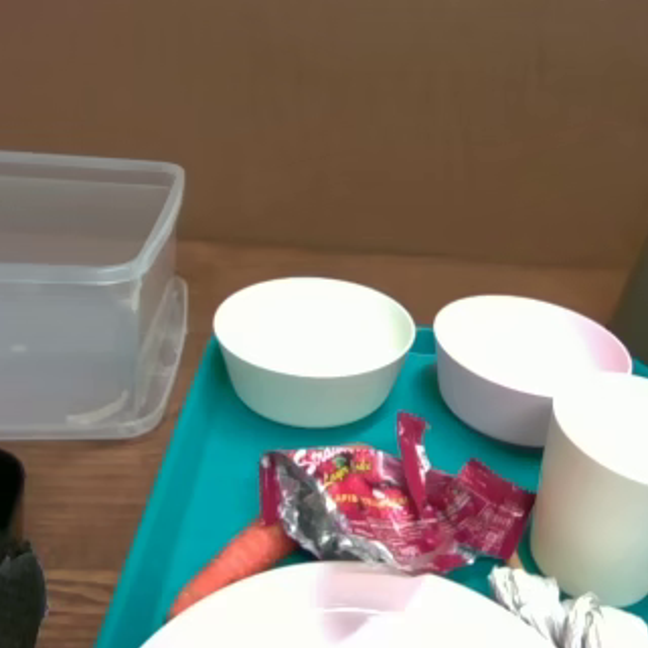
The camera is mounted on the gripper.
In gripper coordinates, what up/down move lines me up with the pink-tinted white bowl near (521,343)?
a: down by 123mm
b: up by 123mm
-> a
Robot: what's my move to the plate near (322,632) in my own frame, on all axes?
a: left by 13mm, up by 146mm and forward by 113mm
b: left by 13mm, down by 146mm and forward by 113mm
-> b
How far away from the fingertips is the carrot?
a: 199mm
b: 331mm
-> a
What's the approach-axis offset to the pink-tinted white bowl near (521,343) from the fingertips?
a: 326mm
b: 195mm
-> a
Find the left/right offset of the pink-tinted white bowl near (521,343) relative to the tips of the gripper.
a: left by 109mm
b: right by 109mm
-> b
